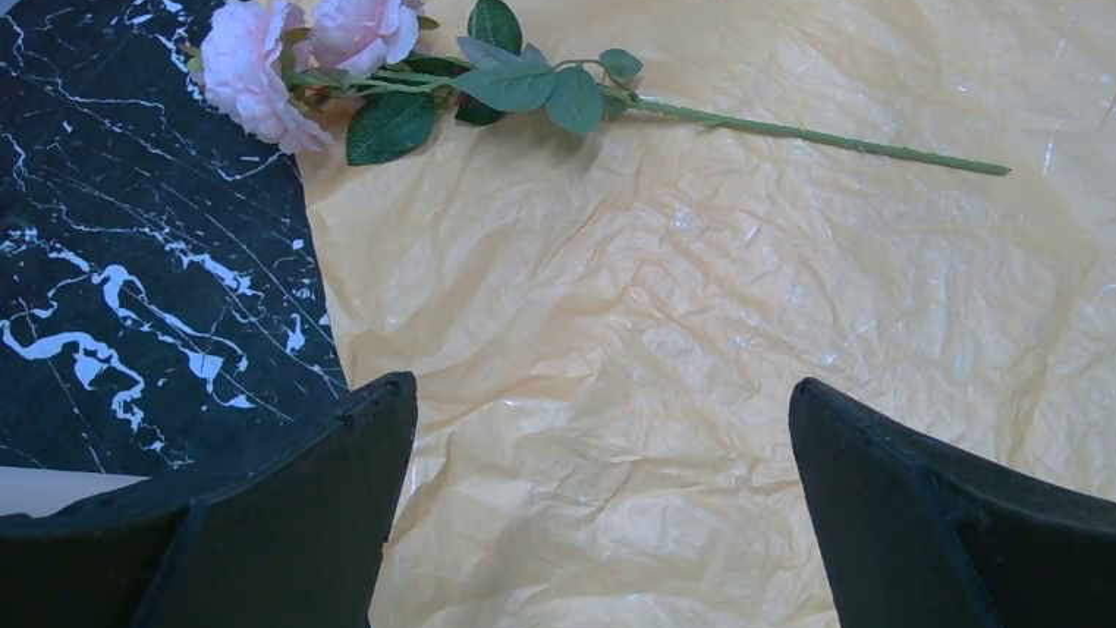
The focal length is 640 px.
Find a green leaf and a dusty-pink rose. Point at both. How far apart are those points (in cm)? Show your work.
Green leaf: at (395, 121), depth ~ 36.3 cm
Dusty-pink rose: at (364, 33), depth ~ 33.4 cm
Difference across the image ~ 3.9 cm
Depth difference = 36.3 - 33.4 = 2.9 cm
Total distance = sqrt(difference across the image**2 + depth difference**2) = sqrt(3.9**2 + 2.9**2) = 4.9 cm
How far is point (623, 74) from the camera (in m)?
0.368
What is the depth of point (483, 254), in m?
0.353
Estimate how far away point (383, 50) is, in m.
0.343
